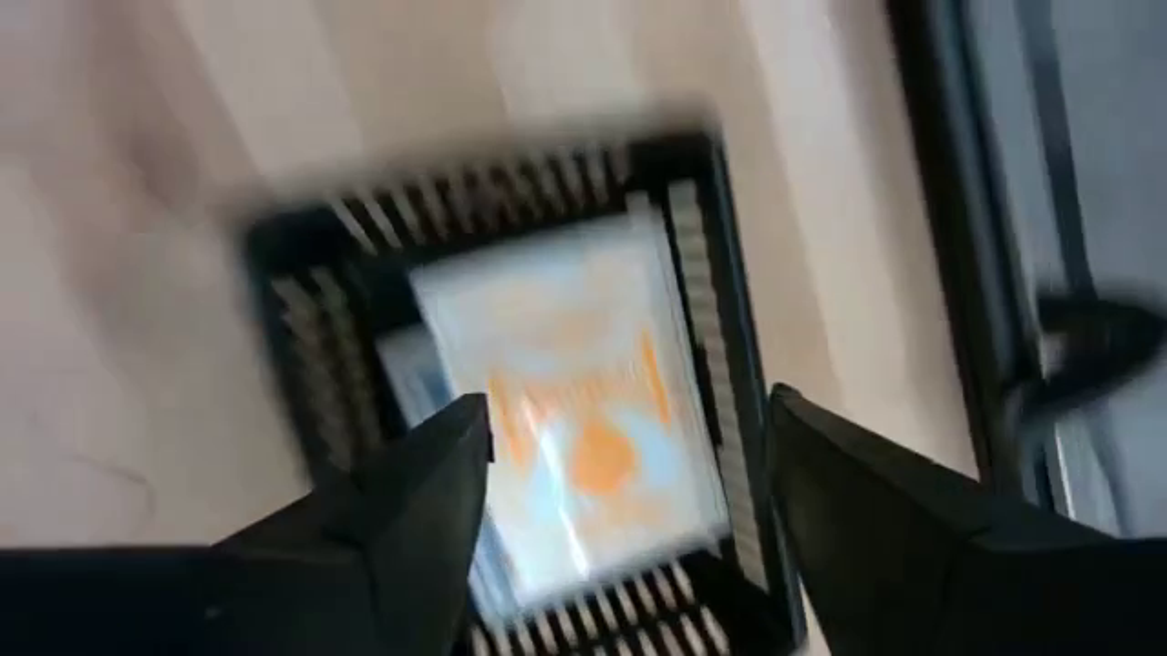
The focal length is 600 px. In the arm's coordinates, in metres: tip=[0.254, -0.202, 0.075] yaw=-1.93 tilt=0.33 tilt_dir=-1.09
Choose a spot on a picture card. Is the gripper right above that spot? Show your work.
Picture card: at (575, 429)
Spot straight below the gripper: (572, 369)
Offset right in the image ≈ 0.001 m
Offset up in the image ≈ -0.018 m
Image right, in the arm's axes = (cos(yaw), sin(yaw)) = (cos(-1.93), sin(-1.93)) = (-0.352, -0.936)
Image up, in the arm's axes = (-sin(yaw), cos(yaw)) = (0.936, -0.352)
Move = offset right · image right + offset up · image up = 0.001 · (-0.352, -0.936) + (-0.018) · (0.936, -0.352) = (-0.017, 0.005) m
Target = tip + move = (0.254, -0.202) + (-0.017, 0.005) = (0.237, -0.197) m
Distance to move = √((-0.017)² + 0.005²) = 0.018 m
Lined up (within 0.02 m)? 0.018 < 0.02, so yes
